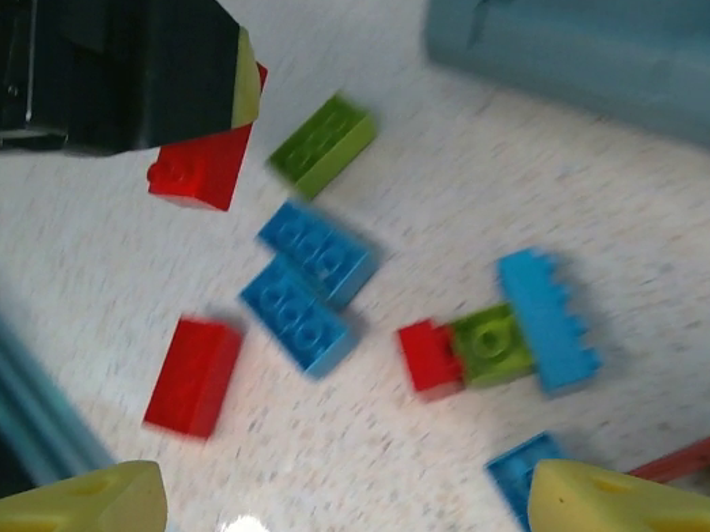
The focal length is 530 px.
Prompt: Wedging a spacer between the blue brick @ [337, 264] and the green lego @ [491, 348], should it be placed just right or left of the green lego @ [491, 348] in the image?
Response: left

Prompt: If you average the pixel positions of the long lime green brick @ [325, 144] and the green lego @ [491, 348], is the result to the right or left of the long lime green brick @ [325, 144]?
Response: right

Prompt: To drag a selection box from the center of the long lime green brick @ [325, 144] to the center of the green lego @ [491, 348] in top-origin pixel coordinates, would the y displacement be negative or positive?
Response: positive

